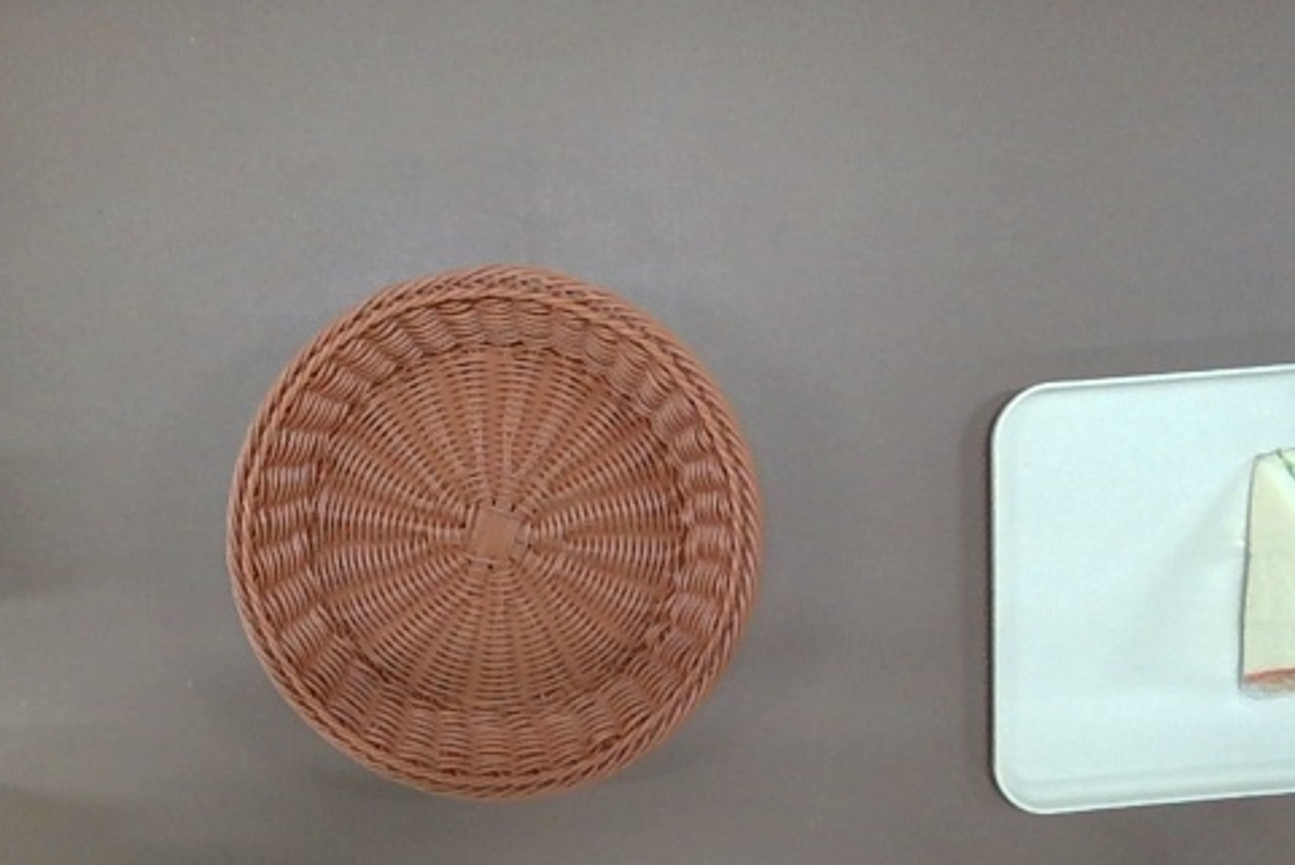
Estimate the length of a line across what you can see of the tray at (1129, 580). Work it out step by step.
True span ≈ 26.4 cm
Edges: (1185, 375), (1192, 798)
Span in the image = √((1192 - 1185)² + (798 - 375)²) = 423 px
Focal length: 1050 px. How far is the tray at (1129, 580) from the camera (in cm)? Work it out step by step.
Distance from the camera = focal length × true span / span in the image = 1050 × 26.4 / 423 = 65.5 cm
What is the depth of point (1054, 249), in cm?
60.5
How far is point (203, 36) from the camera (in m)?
0.583
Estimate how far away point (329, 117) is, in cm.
59.0
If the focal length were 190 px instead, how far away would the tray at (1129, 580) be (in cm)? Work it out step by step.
Distance from the camera = focal length × true span / span in the image = 190 × 26.4 / 423 = 11.9 cm
